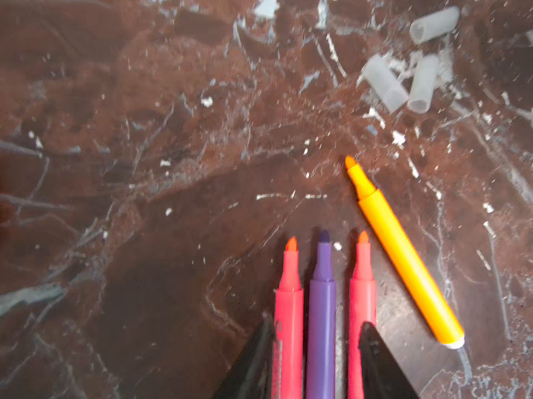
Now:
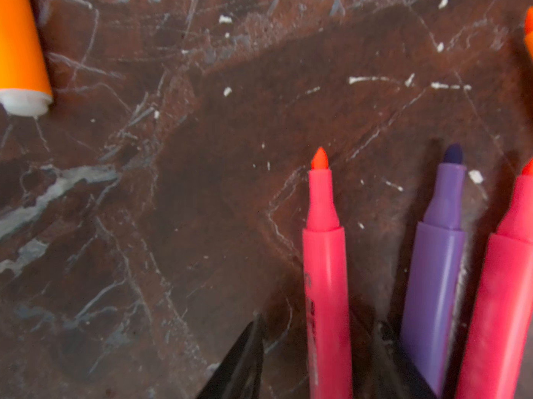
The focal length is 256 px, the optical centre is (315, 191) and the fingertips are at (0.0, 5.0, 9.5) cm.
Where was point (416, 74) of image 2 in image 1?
[296, 191]
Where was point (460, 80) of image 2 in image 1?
[320, 192]
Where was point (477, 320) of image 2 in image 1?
[351, 336]
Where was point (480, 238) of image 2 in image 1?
[345, 283]
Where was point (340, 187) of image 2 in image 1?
[257, 267]
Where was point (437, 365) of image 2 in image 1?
[332, 373]
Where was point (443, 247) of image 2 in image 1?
[325, 294]
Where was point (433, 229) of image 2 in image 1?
[318, 283]
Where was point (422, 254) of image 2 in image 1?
[314, 301]
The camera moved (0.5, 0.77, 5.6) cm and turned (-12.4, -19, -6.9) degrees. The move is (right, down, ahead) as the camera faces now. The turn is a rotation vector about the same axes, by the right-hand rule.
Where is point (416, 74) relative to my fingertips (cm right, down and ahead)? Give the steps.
Match in image 1: (296, 191)
Lens distortion: small, but non-square pixels can throw off triangulation
Depth ≈ 9.2 cm
Right of the camera ≈ 3.6 cm
Down from the camera ≈ -4.0 cm
Offset = (right, down, depth) - fingertips = (3.6, -4.0, 9.2) - (0.0, 5.0, 9.5) = (3.6, -9.0, -0.3) cm
If I closed now, would that point be between the fingertips? no
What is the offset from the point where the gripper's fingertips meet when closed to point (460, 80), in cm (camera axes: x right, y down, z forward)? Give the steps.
Match in image 1: (320, 192)
Lens distortion: small, but non-square pixels can throw off triangulation
Depth ≈ 9.1 cm
Right of the camera ≈ 5.1 cm
Down from the camera ≈ -3.7 cm
Offset = (right, down, depth) - fingertips = (5.1, -3.7, 9.1) - (0.0, 5.0, 9.5) = (5.1, -8.7, -0.4) cm
If I closed now, would that point be between the fingertips? no
